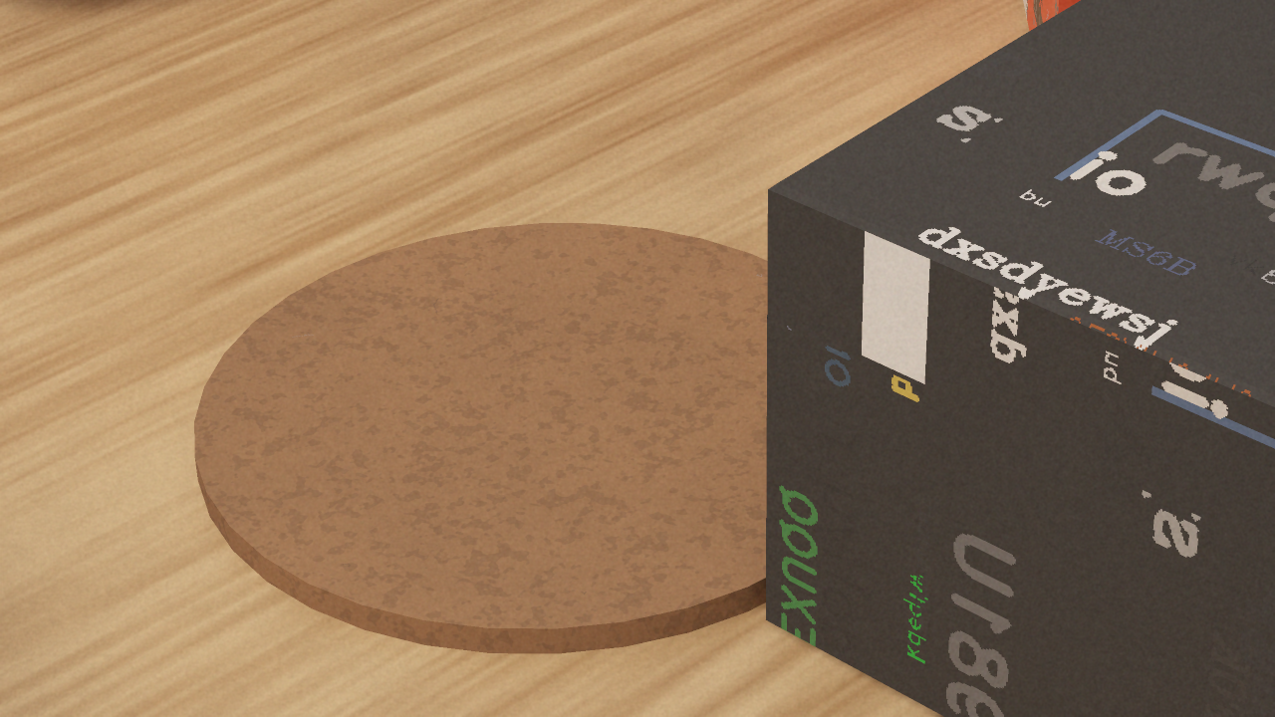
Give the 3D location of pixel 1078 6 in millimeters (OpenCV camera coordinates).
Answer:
(55, -44, 359)

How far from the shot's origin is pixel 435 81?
481 millimetres

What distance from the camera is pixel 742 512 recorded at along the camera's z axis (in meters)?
0.37

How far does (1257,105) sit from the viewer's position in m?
0.34

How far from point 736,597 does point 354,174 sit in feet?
0.41

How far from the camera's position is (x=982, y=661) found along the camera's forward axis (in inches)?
13.20

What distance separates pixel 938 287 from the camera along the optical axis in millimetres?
313

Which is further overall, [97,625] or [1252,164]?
[97,625]

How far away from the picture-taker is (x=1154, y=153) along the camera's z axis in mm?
329

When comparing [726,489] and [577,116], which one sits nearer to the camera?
[726,489]

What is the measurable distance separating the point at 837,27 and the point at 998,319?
0.19m

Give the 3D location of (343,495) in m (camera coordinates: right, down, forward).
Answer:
(-0.039, 0.018, 0.378)

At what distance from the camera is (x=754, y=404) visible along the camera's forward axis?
0.39 meters

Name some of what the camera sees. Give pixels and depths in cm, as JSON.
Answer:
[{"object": "coaster", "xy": [504, 439], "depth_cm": 38.8}]

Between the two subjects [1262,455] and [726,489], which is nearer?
[1262,455]

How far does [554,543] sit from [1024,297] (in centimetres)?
8.7

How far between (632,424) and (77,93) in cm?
13.9

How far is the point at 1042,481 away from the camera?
315mm
